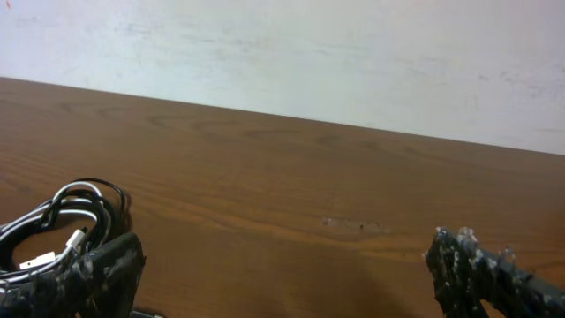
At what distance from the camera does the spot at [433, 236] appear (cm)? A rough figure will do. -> about 34 centimeters
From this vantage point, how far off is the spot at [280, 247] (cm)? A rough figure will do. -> about 31 centimeters
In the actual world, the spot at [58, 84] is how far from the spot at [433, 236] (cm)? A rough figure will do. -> about 82 centimeters
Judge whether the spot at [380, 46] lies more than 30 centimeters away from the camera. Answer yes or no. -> yes
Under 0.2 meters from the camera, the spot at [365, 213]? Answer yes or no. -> no
